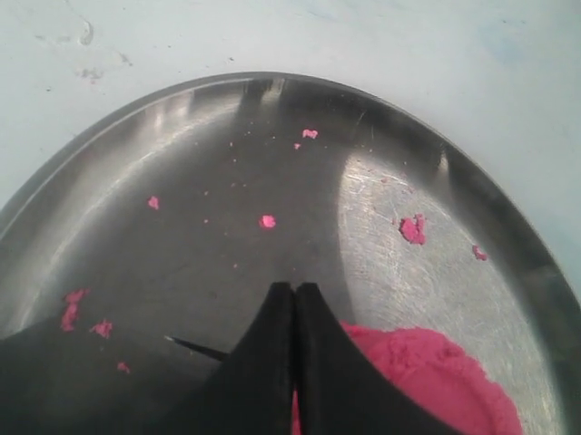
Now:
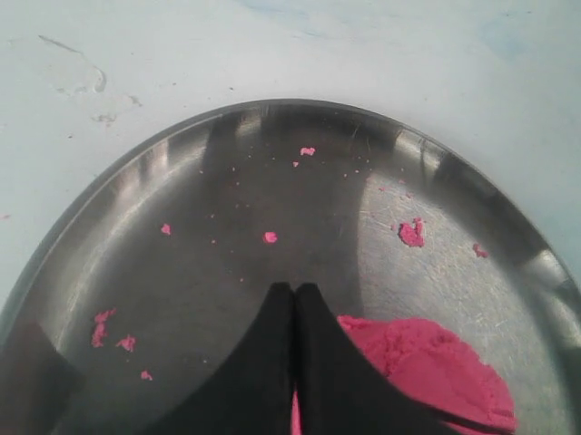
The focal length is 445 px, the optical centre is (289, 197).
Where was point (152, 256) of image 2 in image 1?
[137, 232]
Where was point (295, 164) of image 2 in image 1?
[296, 146]
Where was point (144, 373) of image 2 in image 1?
[121, 365]
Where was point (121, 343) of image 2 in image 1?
[95, 329]
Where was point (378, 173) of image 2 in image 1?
[380, 164]
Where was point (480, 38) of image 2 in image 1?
[480, 41]
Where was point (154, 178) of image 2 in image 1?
[144, 144]
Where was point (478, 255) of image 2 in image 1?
[479, 257]
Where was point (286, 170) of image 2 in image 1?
[287, 152]
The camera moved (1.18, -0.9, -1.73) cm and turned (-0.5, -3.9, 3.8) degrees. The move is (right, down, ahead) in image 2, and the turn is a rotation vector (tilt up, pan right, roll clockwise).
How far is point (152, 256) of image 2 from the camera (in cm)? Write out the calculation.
Match in image 1: (137, 232)
Lens distortion: small
Without the rotation = (137, 232) rotated by (0.5, 3.9, -3.8) degrees = (173, 236)
Parallax in x = 173 - 152 = 21 px
Pixels from centre = 173 - 289 = -116 px
Depth = (focal length * move right - pixels from centre * move ahead) / parallax = (445 * 1.18 - (-116) * (-1.73)) / 21 = (525.1 - 200.68) / 21 = 324.42 / 21 = 15.4 cm
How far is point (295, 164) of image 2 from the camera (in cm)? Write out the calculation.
Match in image 1: (296, 146)
Lens distortion: small
Without the rotation = (296, 146) rotated by (0.5, 3.9, -3.8) degrees = (323, 141)
Parallax in x = 323 - 295 = 28 px
Pixels from centre = 323 - 289 = 34 px
Depth = (focal length * move right - pixels from centre * move ahead) / parallax = (445 * 1.18 - 34 * (-1.73)) / 28 = (525.1 - (-58.82)) / 28 = 583.92 / 28 = 20.9 cm
